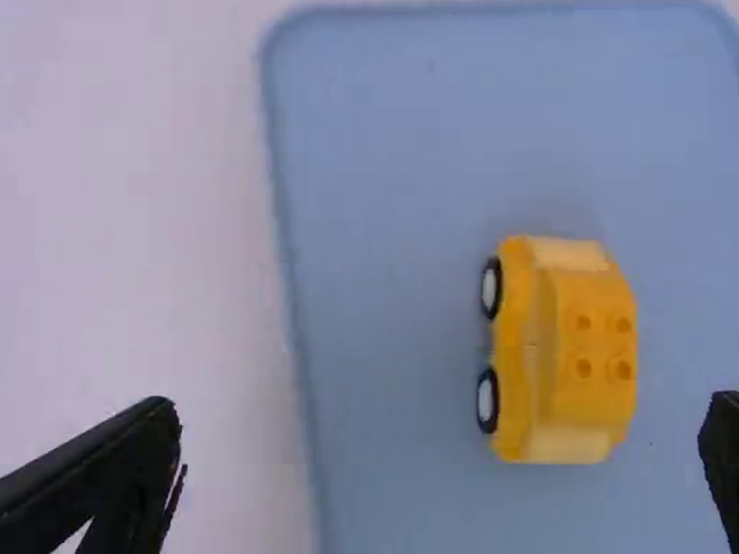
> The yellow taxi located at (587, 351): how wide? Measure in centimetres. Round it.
6 cm
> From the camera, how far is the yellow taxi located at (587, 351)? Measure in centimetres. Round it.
20 cm
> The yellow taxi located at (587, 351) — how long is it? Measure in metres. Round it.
0.09 m
